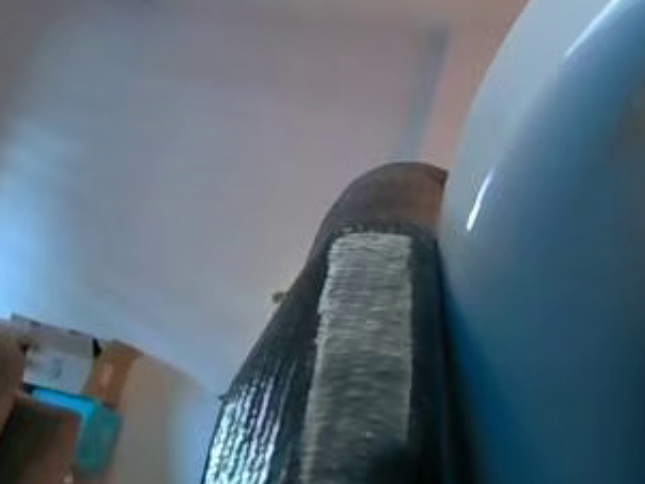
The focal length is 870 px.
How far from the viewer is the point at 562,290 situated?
6.5 centimetres

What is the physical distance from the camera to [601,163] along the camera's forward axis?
0.061 metres

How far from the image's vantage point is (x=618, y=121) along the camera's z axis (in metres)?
0.060

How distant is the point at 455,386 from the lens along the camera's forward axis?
0.071m

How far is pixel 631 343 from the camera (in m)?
0.066

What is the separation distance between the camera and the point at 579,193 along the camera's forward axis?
6.2 centimetres

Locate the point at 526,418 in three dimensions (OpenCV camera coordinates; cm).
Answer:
(1.6, 1.4, 6.9)

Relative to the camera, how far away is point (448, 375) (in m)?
0.070

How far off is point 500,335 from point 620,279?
0.010 metres

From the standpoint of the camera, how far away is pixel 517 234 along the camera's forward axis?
0.211 ft

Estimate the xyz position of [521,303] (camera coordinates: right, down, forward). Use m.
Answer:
(0.015, 0.005, 0.066)

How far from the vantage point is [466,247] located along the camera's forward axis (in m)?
0.067

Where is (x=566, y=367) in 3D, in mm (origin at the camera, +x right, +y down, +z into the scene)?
(19, 10, 67)
